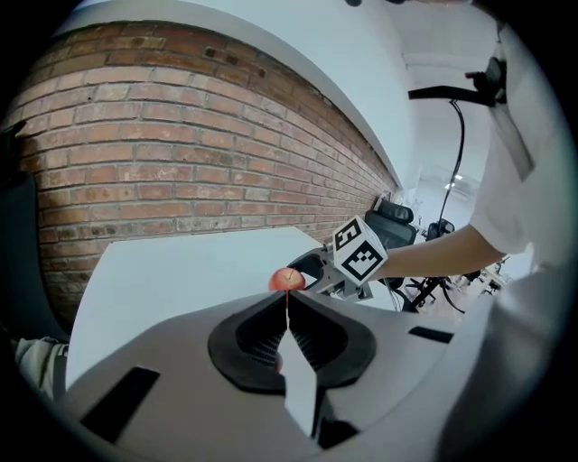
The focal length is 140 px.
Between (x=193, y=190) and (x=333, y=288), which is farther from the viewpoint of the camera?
(x=193, y=190)

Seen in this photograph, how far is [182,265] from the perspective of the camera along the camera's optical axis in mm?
308

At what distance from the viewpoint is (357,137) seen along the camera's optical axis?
31.77 inches

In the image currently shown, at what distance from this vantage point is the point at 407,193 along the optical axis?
2.358 meters

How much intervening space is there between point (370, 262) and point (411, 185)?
340.2cm

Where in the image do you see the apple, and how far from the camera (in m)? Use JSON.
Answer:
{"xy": [286, 280], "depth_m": 0.255}

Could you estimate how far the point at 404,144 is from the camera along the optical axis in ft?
4.108

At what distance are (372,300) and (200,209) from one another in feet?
2.068

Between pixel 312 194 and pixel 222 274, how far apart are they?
2.028ft

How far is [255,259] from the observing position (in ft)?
1.394

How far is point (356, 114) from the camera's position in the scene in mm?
545

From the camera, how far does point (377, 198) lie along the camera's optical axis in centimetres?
160.1

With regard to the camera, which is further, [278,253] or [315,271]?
[278,253]

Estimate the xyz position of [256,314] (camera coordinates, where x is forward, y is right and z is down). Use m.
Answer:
(0.075, -0.019, 0.053)

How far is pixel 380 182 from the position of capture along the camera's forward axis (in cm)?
149.1

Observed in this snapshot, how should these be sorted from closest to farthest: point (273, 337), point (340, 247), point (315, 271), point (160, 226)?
point (273, 337), point (340, 247), point (315, 271), point (160, 226)

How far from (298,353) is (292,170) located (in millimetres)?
642

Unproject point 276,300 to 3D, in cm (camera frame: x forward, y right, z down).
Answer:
(9.5, -0.8, 5.4)
